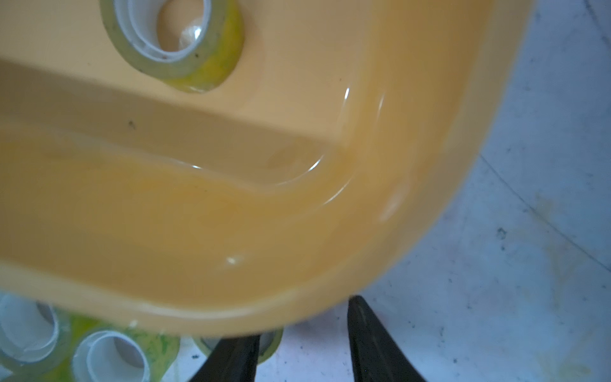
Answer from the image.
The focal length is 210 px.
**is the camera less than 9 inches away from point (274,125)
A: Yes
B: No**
A

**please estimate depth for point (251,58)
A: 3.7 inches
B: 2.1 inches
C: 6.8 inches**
A

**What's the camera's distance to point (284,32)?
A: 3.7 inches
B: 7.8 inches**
A

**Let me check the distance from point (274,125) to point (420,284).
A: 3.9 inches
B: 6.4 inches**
A

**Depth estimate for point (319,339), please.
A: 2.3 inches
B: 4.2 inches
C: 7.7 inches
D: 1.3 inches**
B

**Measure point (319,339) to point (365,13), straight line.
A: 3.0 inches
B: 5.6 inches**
B

